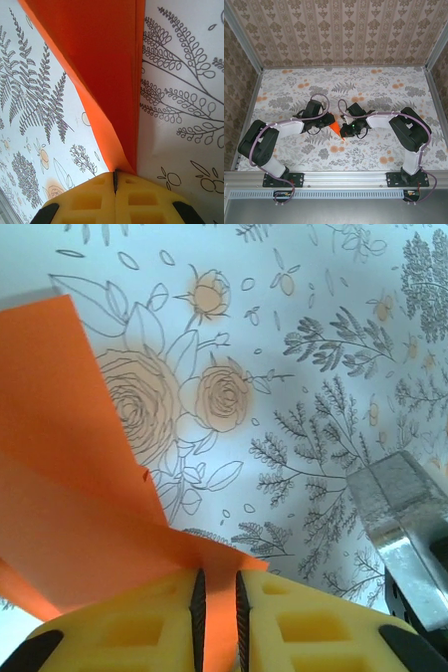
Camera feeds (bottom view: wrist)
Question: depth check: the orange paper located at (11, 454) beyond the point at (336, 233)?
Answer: no

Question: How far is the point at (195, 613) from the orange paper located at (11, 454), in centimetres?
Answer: About 6.4 centimetres, straight-line.

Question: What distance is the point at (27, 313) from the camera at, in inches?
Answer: 4.0 inches from the camera.

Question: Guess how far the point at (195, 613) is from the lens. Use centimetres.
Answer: Around 7.4 centimetres.

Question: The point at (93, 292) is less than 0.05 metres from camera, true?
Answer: no

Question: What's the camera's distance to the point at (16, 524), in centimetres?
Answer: It's about 9.8 centimetres away.

